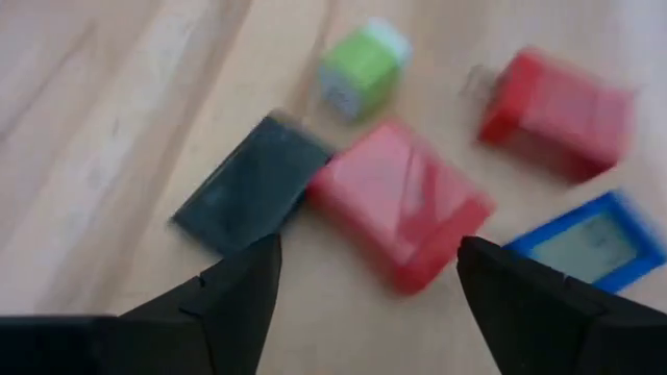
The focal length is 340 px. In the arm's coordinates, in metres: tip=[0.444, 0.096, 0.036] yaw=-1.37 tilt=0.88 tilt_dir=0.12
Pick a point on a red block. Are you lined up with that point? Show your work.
Red block: at (401, 203)
Spot straight below the gripper: (354, 273)
Offset right in the picture ≈ 0.014 m
Offset up in the picture ≈ 0.018 m
Picture right, in the arm's axes = (cos(yaw), sin(yaw)) = (cos(-1.37), sin(-1.37)) = (0.199, -0.980)
Picture up, in the arm's axes = (-sin(yaw), cos(yaw)) = (0.980, 0.199)
Move = offset right · picture right + offset up · picture up = 0.014 · (0.199, -0.980) + 0.018 · (0.980, 0.199) = (0.020, -0.010) m
Goal = tip + move = (0.444, 0.096) + (0.020, -0.010) = (0.464, 0.086) m
Length of the move = √(0.020² + (-0.010)²) = 0.022 m
Lined up (within 0.02 m)? 0.022 ≥ 0.02, so no
